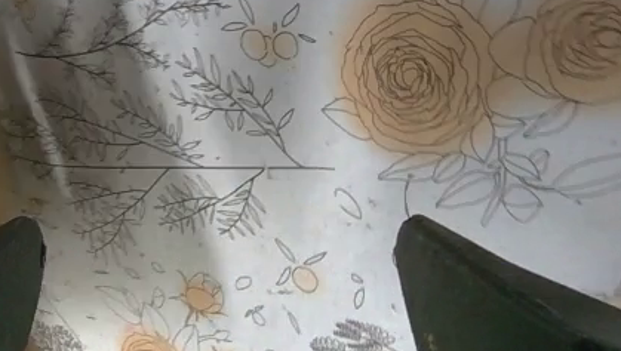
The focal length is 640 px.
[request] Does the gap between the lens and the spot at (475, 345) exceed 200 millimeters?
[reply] No.
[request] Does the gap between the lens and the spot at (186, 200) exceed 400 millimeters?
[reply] No.
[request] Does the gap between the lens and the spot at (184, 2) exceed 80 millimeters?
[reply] Yes.
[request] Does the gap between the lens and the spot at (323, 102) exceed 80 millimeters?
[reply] Yes.
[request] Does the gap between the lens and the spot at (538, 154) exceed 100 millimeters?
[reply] Yes.
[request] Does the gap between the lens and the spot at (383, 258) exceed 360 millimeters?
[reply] No.
